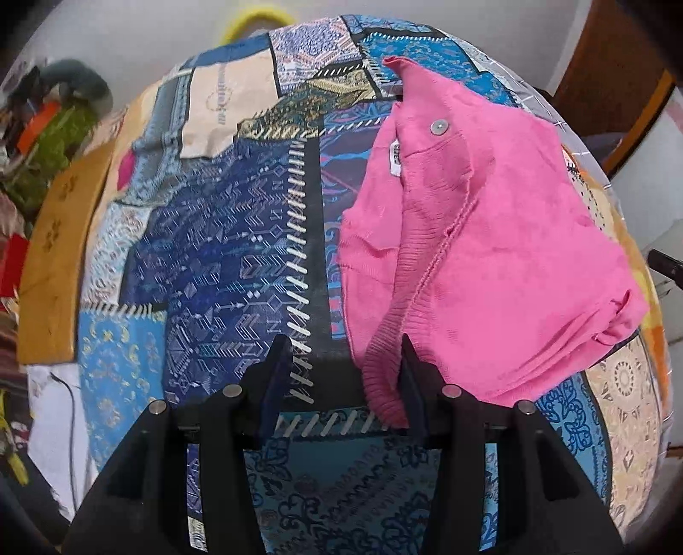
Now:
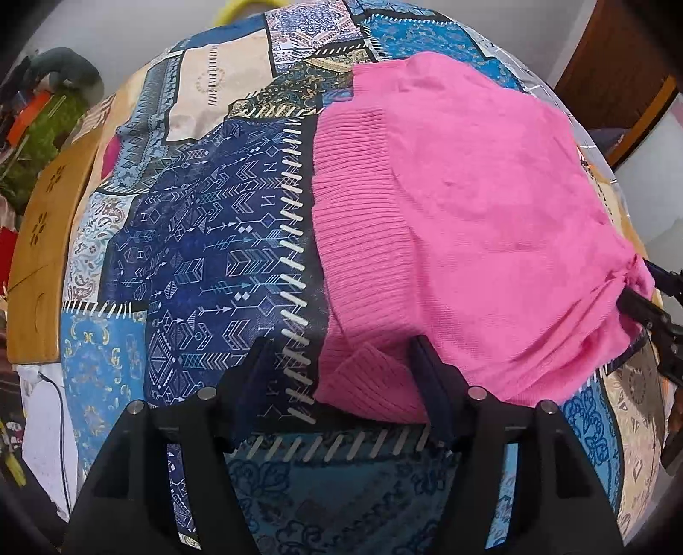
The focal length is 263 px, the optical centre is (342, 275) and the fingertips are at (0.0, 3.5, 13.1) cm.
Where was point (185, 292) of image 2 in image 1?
[204, 293]
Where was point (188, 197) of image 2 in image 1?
[204, 210]
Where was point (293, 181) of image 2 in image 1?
[298, 198]
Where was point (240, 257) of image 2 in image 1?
[252, 262]
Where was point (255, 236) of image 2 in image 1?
[265, 244]
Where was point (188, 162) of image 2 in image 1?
[203, 179]
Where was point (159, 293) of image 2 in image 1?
[179, 294]
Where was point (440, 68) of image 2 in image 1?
[433, 86]
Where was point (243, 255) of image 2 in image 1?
[255, 261]
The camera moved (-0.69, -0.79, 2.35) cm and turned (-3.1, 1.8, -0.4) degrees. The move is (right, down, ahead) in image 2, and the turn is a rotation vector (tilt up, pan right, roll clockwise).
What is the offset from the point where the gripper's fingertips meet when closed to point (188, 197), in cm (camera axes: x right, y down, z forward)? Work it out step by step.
Match in image 1: (204, 210)
Lens distortion: too large to triangulate
Depth ≈ 17.5 cm
Right of the camera ≈ -12.1 cm
Down from the camera ≈ -6.2 cm
From the fingertips = (right, down, depth) − fingertips = (-12.1, -6.2, 17.5) − (0.0, 3.5, 13.1) = (-12.1, -9.7, 4.4) cm
Would the fingertips close on that exact spot? no
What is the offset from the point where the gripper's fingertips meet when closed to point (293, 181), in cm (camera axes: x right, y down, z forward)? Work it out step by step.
Match in image 1: (298, 198)
Lens distortion: small
Without the rotation = (298, 198) rotated by (3.1, -1.8, 0.4) degrees = (289, 181)
Shift in x = 289 − 293 = -4 px, too small to triangulate
Depth ≈ 15.7 cm
Right of the camera ≈ -3.1 cm
Down from the camera ≈ -5.9 cm
From the fingertips = (right, down, depth) − fingertips = (-3.1, -5.9, 15.7) − (0.0, 3.5, 13.1) = (-3.1, -9.4, 2.6) cm
Would the fingertips close on that exact spot? no
